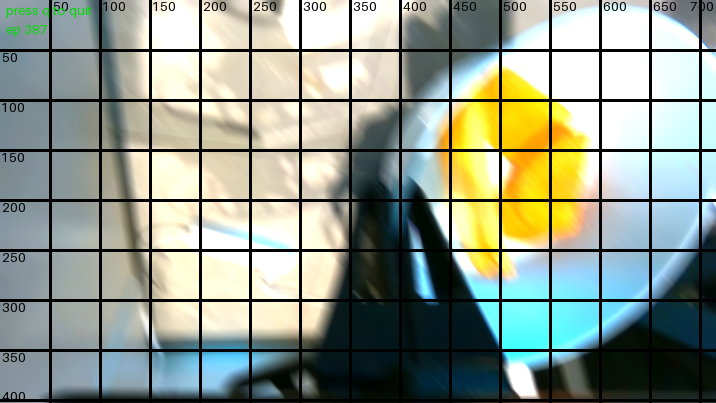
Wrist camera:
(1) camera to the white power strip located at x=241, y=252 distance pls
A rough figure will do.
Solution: around 784 mm
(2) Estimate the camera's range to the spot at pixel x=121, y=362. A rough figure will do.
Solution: around 627 mm
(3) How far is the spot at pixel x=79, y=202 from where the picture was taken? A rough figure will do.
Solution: around 415 mm
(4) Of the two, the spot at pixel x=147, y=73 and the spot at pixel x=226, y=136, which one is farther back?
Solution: the spot at pixel x=226, y=136
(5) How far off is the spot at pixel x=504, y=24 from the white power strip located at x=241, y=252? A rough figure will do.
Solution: around 659 mm
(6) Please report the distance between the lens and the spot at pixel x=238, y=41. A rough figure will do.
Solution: around 534 mm
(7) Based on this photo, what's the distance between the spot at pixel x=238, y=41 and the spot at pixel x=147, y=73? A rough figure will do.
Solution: around 146 mm
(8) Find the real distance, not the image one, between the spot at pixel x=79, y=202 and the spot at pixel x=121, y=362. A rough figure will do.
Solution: around 360 mm
